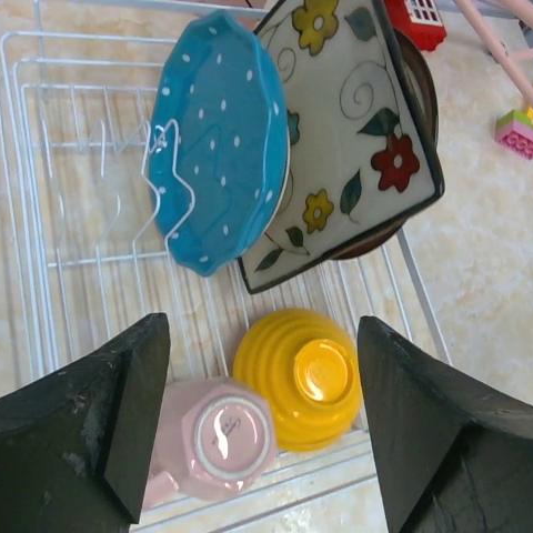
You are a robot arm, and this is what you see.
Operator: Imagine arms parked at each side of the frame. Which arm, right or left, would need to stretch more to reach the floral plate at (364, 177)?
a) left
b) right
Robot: a) left
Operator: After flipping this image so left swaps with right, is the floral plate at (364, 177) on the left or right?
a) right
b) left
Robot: b) left
